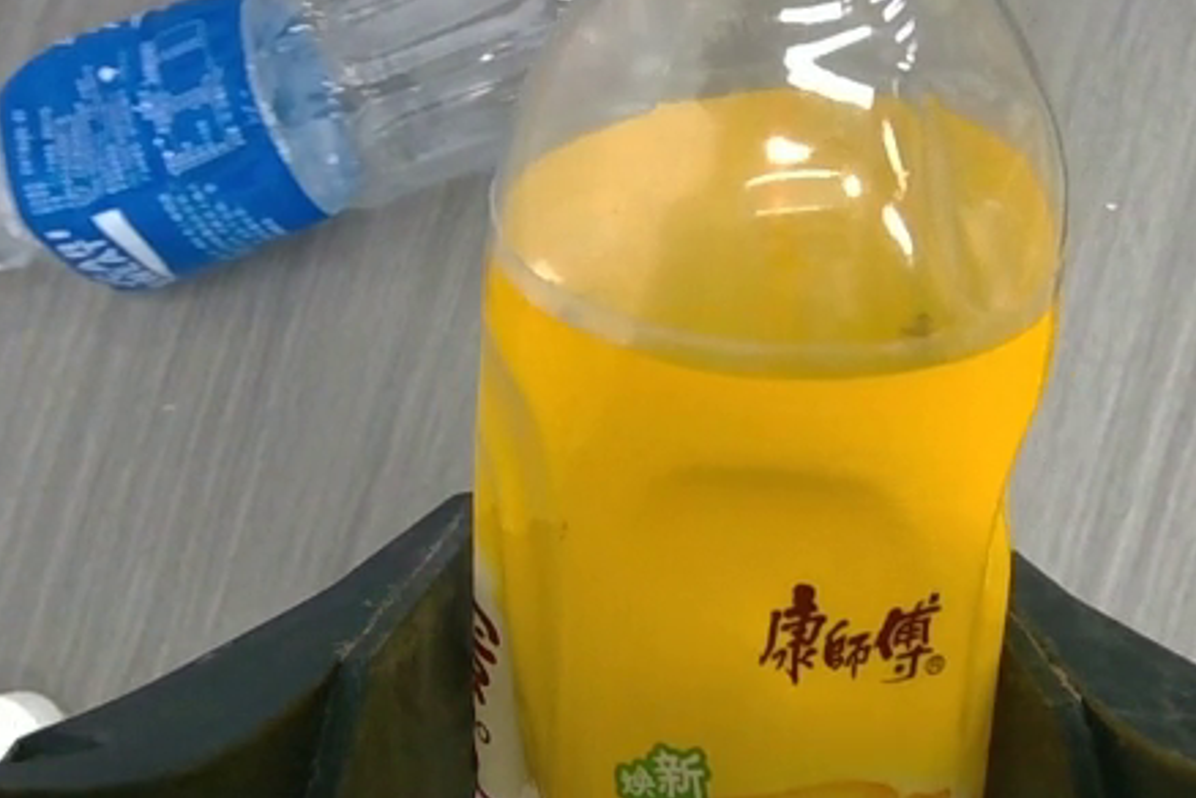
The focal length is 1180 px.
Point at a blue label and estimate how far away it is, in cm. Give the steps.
Pixel: (146, 168)
Opposite edges: (106, 28), (194, 273)
Apparent size = sqrt((194 - 106)^2 + (273 - 28)^2) = 260 px
True size: about 6.4 cm
Distance = focal length * true size / apparent size = 1180 * 6.4 / 260 = 29.0 cm
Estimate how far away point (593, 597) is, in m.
0.086
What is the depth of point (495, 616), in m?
0.099
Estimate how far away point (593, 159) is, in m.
0.078
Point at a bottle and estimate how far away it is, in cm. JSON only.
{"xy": [274, 105], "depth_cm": 28.5}
